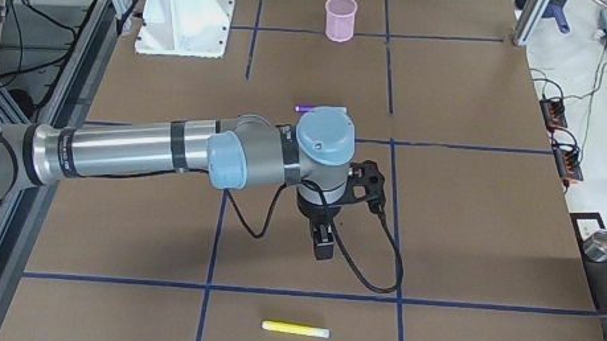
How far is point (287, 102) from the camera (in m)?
1.319
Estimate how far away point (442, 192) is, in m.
1.159
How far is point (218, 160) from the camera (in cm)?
62.2
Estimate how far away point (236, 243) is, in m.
1.083
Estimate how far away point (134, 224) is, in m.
1.111
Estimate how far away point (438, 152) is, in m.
1.228
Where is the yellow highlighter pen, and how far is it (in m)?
(275, 327), 0.971 m
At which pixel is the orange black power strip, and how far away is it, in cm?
(567, 157), 129.0 cm
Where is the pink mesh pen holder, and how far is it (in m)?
(340, 19), 1.383 m
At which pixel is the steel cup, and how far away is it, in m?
(602, 245), 1.100 m
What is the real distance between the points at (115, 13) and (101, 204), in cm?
63.2
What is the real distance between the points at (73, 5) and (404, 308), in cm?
247.7
